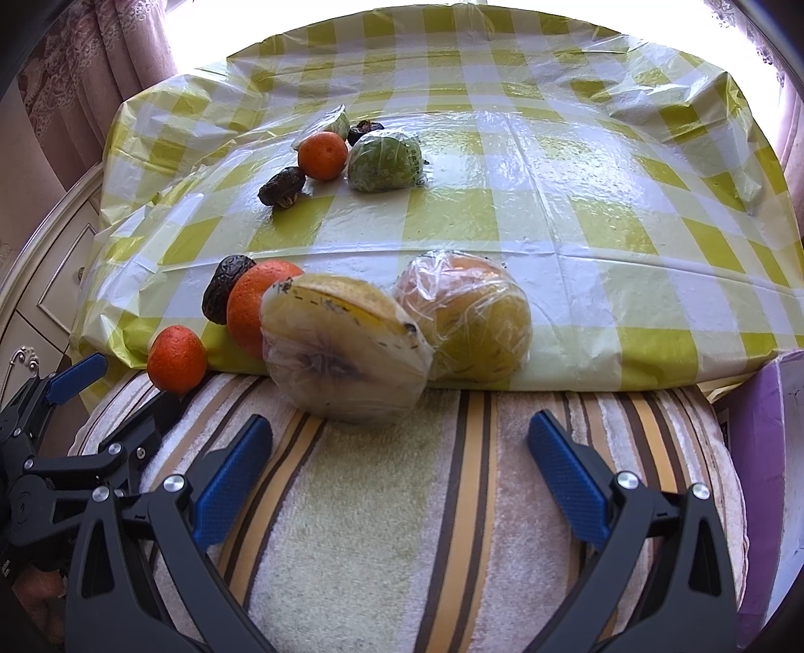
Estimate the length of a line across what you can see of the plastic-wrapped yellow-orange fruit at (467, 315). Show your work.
Actual size ≈ 5.7 cm
Edges: (439, 251), (497, 381)
Apparent size = √((497 - 439)² + (381 - 251)²) = 142 px
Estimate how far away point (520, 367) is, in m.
0.121
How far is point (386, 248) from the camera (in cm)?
17.2
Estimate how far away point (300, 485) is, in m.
0.090
